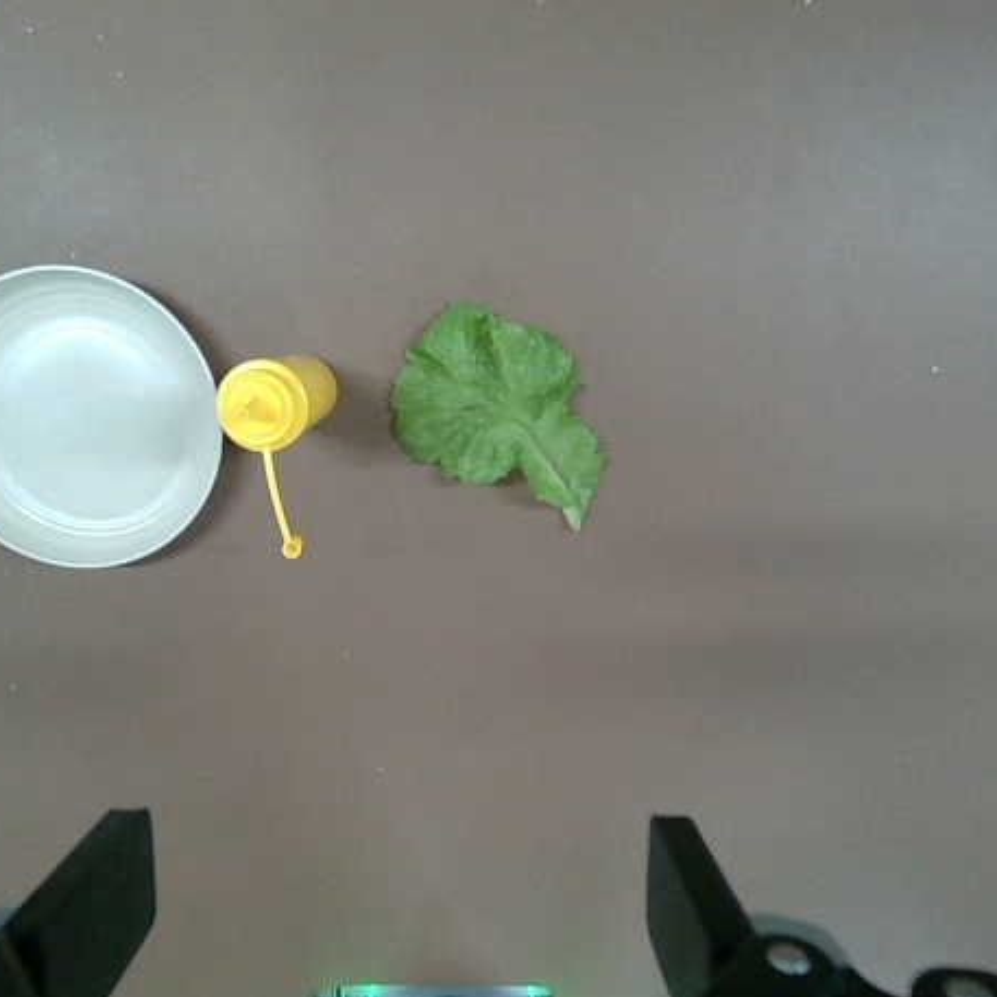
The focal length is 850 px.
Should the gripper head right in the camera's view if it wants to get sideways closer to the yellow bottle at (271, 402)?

No

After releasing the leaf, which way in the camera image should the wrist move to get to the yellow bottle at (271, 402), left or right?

Left

